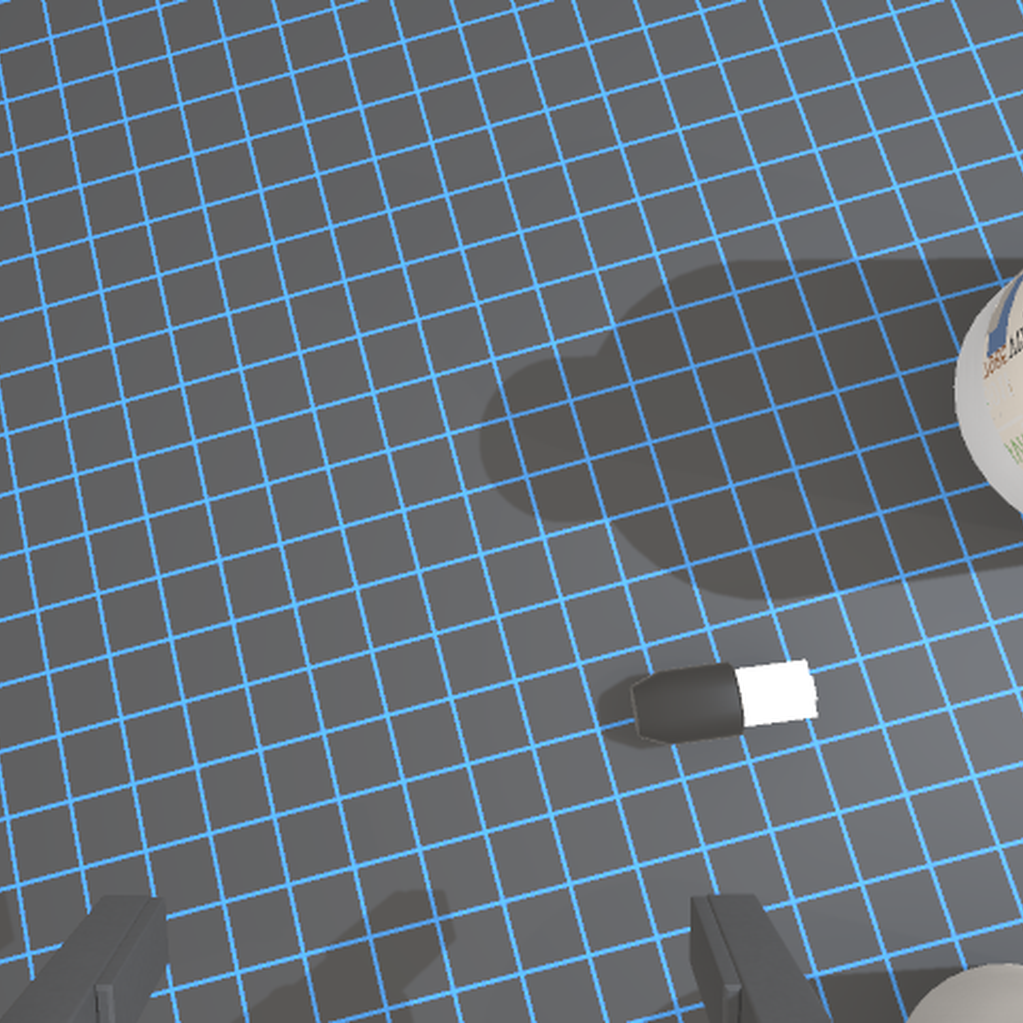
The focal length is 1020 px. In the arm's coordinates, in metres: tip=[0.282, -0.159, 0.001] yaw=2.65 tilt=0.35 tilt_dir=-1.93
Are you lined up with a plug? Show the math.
Plug: pixel (719, 700)
Where the gripper would land: (466, 857)
Offset right in the picture ≈ 0.052 m
Offset up in the picture ≈ 0.032 m
Picture right, in the arm's axes = (cos(yaw), sin(yaw)) = (cos(2.65), sin(2.65)) = (-0.882, 0.472)
Picture up, in the arm's axes = (-sin(yaw), cos(yaw)) = (-0.472, -0.882)
Move = offset right × picture right + offset up × picture up = 0.052 × (-0.882, 0.472) + 0.032 × (-0.472, -0.882) = (-0.061, -0.004) m
Goal = tip + move = (0.282, -0.159) + (-0.061, -0.004) = (0.221, -0.163) m
Distance to move = √((-0.061)² + (-0.004)²) = 0.061 m
Lined up (within 0.02 m)? 0.061 ≥ 0.02, so no
